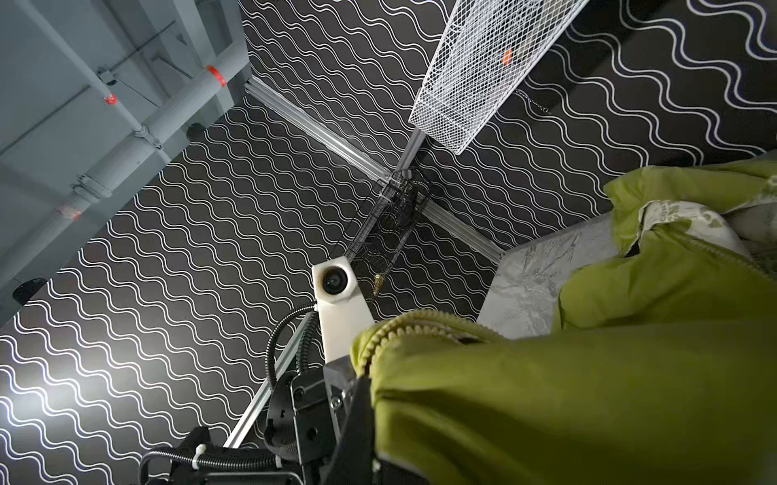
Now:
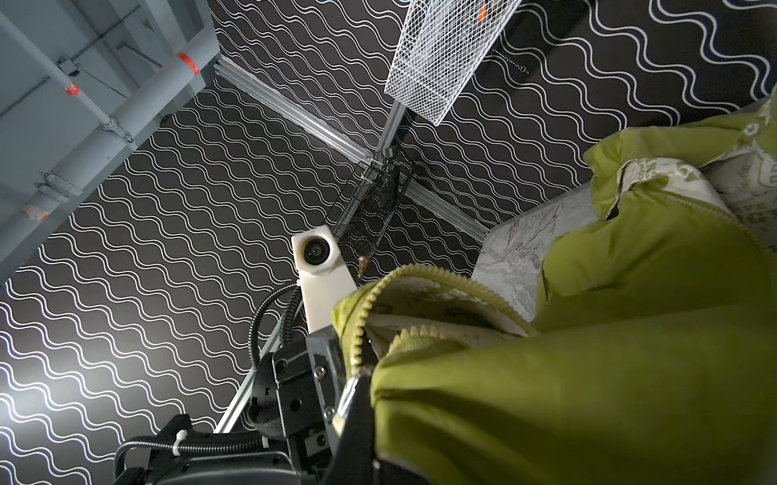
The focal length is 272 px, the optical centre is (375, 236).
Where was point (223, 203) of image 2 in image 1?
[247, 216]
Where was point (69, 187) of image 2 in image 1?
[101, 189]
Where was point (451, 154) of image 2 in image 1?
[469, 177]
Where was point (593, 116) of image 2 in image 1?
[614, 150]
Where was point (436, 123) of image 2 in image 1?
[457, 151]
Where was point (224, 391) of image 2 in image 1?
[240, 398]
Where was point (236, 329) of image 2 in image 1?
[253, 338]
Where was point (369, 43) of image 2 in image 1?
[394, 72]
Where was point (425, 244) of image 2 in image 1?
[439, 263]
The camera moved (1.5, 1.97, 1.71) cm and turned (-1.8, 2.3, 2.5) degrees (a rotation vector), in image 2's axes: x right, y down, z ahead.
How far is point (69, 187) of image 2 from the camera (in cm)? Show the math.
In image 1: (101, 189)
Lens distortion: small
With the camera's turn undone = (101, 189) rotated by (1.8, -2.3, -2.5) degrees = (74, 191)
Parallax in x = 74 − 69 = 5 px, too small to triangulate
Depth by eye ≈ 177.1 cm
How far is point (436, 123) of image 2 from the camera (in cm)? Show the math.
In image 1: (457, 151)
Lens distortion: small
With the camera's turn undone = (457, 151) rotated by (1.8, -2.3, -2.5) degrees = (442, 139)
Parallax in y = 139 − 123 = 16 px
Pixels from centre = 139 − 236 = -97 px
Depth = (focal length × move down − pixels from centre × move ahead) / parallax = (272 × 1.97 − (-97) × 1.71) / 16 = (535.84 − (-165.87)) / 16 = 701.71 / 16 = 43.9 cm
